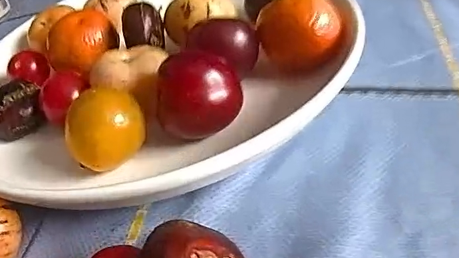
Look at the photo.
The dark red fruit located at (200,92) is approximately 1.5 inches in width.
